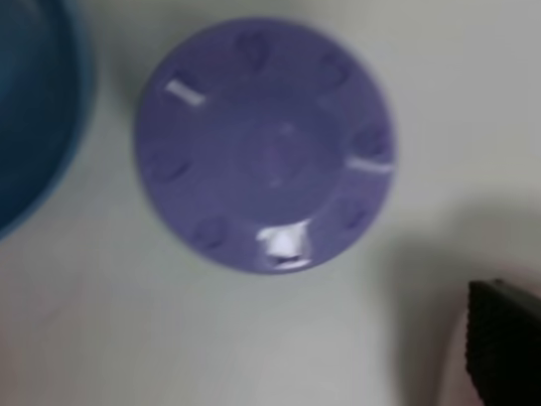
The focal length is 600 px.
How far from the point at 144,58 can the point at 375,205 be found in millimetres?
93

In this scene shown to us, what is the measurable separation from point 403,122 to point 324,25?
44 millimetres

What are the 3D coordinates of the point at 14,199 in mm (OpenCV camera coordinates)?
(-84, -1, 200)

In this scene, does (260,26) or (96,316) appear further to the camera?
(96,316)

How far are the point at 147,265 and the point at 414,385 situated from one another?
0.367ft

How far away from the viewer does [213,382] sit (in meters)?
0.229

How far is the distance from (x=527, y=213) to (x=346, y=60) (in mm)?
104

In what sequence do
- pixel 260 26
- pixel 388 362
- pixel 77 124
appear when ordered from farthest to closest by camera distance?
pixel 388 362 > pixel 77 124 > pixel 260 26

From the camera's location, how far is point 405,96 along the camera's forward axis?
0.215m

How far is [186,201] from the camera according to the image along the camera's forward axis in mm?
168

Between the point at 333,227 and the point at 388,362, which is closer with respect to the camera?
the point at 333,227

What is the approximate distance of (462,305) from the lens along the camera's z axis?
23.1cm

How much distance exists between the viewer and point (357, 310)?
0.228 metres

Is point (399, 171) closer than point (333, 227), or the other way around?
point (333, 227)

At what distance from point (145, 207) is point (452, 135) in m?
0.113

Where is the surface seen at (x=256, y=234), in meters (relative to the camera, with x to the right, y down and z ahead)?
(-0.004, 0.009, 0.171)

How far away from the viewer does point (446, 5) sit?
21.1 centimetres

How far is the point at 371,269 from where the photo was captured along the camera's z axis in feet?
0.740

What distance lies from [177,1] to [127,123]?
0.044 meters

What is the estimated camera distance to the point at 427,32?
212 mm

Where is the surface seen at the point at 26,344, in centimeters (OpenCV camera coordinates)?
(-8.8, 5.1, 22.1)

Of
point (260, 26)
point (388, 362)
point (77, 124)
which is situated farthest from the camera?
point (388, 362)

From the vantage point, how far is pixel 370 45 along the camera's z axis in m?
0.211
